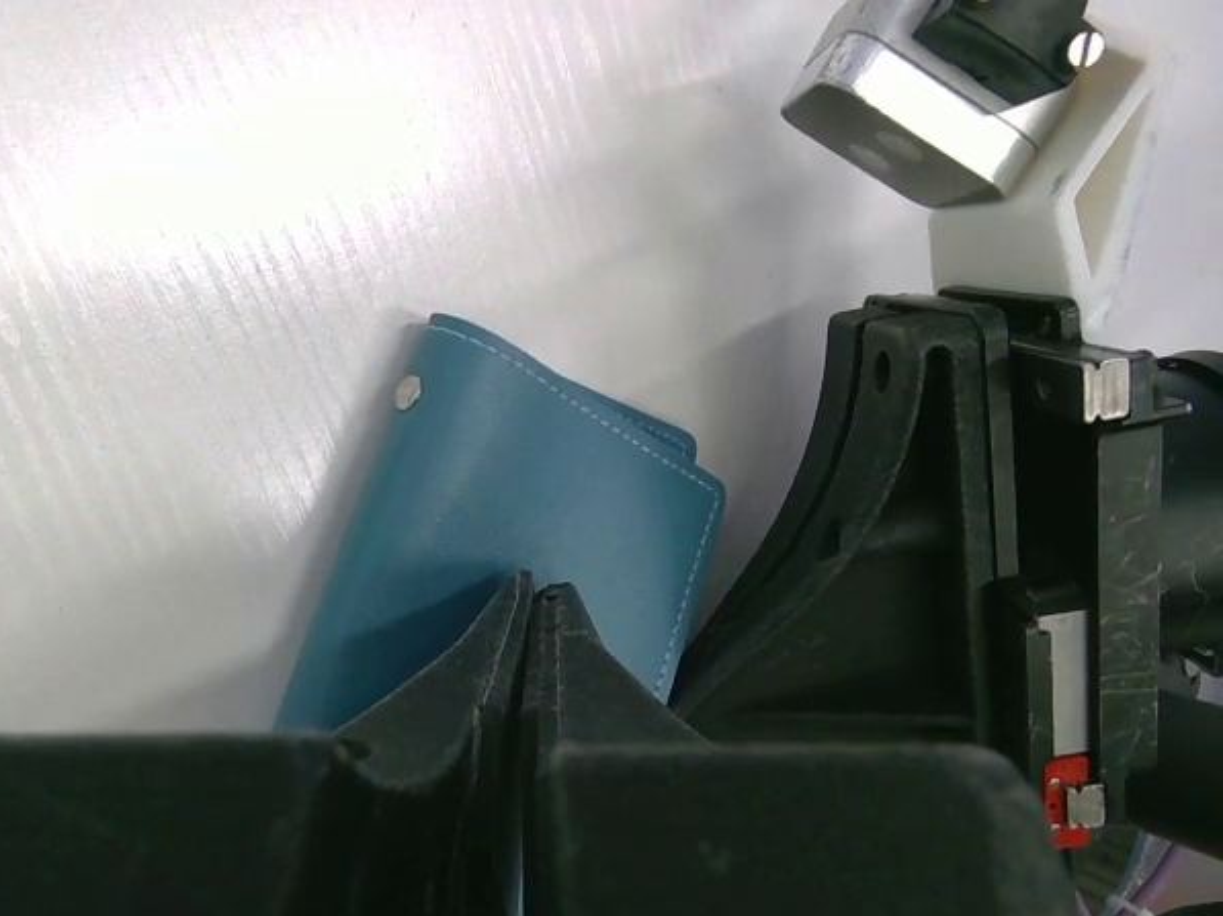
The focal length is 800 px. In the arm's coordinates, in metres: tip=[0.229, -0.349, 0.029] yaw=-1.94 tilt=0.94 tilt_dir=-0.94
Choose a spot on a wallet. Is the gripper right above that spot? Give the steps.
Wallet: at (509, 533)
Going straight down, the gripper lands at: (495, 587)
Error right in the image: about -0.008 m
Error up in the image: about 0.014 m
Image right, in the arm's axes = (cos(yaw), sin(yaw)) = (cos(-1.94), sin(-1.94)) = (-0.361, -0.933)
Image up, in the arm's axes = (-sin(yaw), cos(yaw)) = (0.933, -0.361)
Move = error right * image right + error up * image up = -0.008 * (-0.361, -0.933) + 0.014 * (0.933, -0.361) = (0.016, 0.002) m
New position = tip + move = (0.229, -0.349) + (0.016, 0.002) = (0.245, -0.347) m
Distance to move = sqrt(0.016^2 + 0.002^2) = 0.016 m
Lined up (within 0.02 m)? 0.016 < 0.02, so yes
